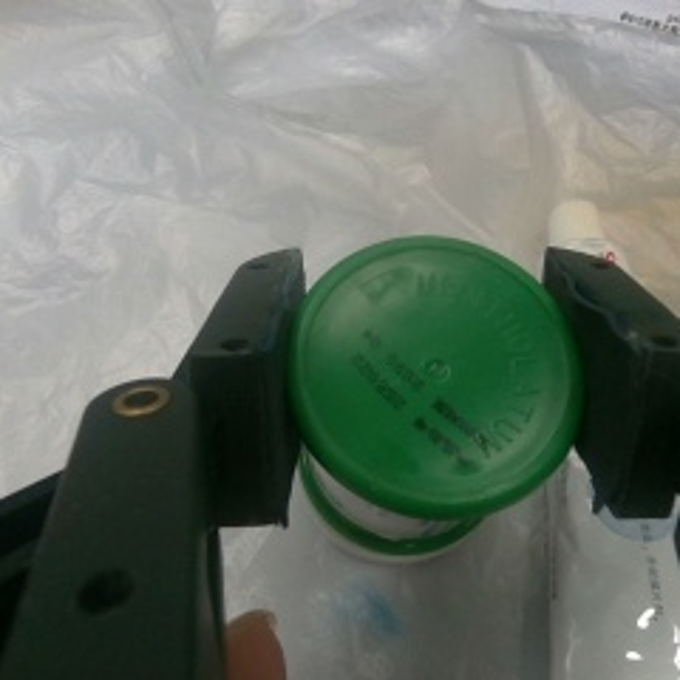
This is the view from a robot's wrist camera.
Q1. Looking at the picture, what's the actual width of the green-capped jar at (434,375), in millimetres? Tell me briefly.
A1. Looks like 36 millimetres.

